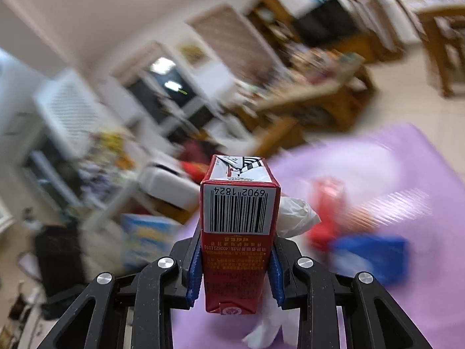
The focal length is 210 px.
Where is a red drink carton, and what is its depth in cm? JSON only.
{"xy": [236, 246], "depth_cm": 8.3}
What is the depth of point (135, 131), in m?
3.156
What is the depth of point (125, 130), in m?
2.164
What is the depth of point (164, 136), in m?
3.351
